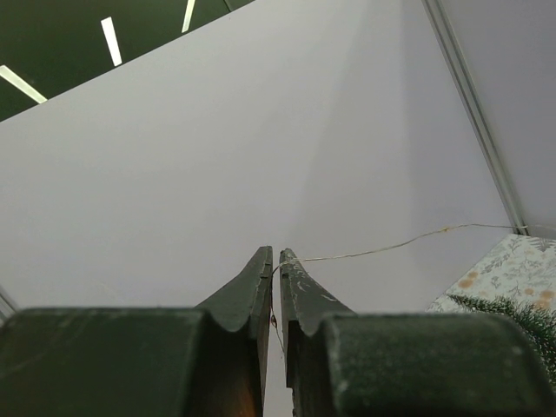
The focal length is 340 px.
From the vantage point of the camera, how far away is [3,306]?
0.620 metres

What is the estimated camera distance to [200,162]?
0.726 metres

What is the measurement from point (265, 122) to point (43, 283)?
557 mm

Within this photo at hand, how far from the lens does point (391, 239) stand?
91.6cm

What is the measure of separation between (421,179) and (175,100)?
0.666 meters

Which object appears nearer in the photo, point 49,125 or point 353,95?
point 49,125

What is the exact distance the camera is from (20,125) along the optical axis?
0.607 m

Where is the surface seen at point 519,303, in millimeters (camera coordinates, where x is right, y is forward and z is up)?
(595, 828, -227)

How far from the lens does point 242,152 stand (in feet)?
2.482

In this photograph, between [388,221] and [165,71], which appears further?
[388,221]

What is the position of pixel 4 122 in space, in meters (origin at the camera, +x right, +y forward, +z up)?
(-0.490, 0.598, 0.160)

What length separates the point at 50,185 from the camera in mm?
634

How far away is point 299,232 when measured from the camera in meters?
0.821

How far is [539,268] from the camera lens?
89.0 cm

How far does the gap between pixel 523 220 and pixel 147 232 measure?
1.093m

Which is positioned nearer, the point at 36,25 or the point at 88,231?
the point at 88,231

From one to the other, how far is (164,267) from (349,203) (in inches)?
18.39
